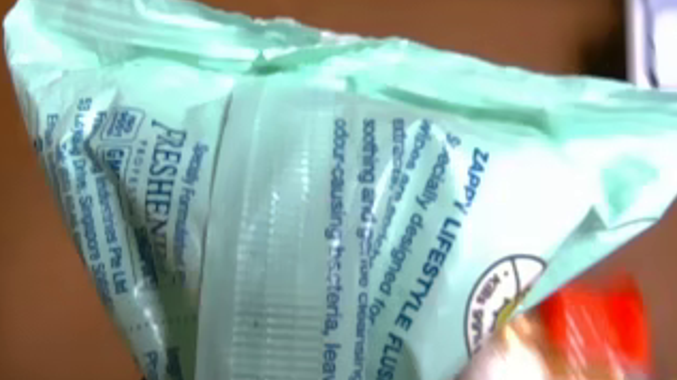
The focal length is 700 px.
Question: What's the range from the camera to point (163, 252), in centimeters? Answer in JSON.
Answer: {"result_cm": 7.5}

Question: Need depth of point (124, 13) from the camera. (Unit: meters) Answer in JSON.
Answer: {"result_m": 0.092}

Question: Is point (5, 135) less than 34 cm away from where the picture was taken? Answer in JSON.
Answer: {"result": false}

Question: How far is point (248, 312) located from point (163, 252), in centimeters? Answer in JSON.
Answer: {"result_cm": 1.2}

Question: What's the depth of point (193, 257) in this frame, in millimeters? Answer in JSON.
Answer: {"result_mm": 74}

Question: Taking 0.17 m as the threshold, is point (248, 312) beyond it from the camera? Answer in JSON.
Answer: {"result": false}

